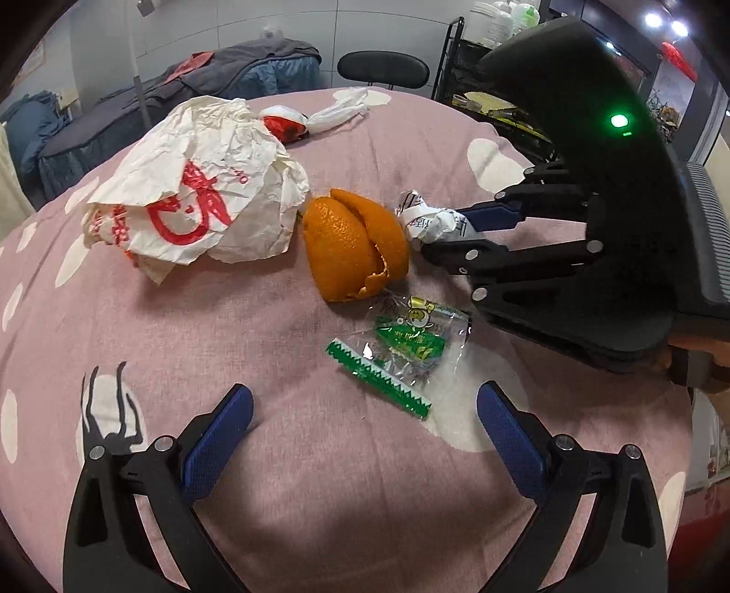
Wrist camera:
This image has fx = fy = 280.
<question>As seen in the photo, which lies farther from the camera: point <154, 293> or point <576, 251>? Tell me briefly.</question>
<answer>Looks like point <154, 293>.</answer>
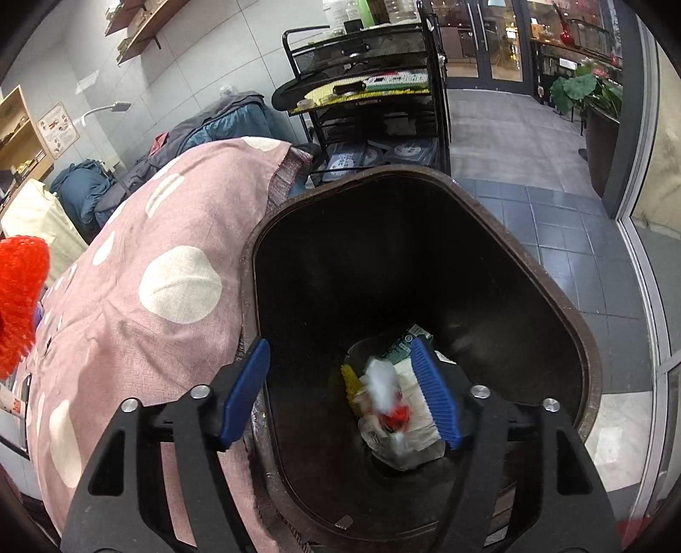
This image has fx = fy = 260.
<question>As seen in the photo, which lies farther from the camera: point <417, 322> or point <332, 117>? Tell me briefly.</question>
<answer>Looks like point <332, 117>.</answer>
